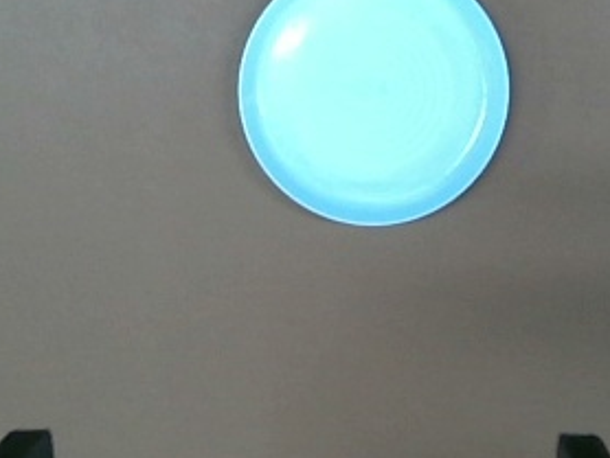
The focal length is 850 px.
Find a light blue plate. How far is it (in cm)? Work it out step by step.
Position in the image: (374, 73)
Endpoints: (240, 90), (507, 90)
Size in the image = 507 - 240 = 267 px
Actual size ~ 18.5 cm
Depth = focal length * actual size / size in the image = 850 * 18.5 / 267 = 58.9 cm
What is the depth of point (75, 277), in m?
0.62
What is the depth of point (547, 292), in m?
0.62
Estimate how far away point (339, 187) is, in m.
0.60
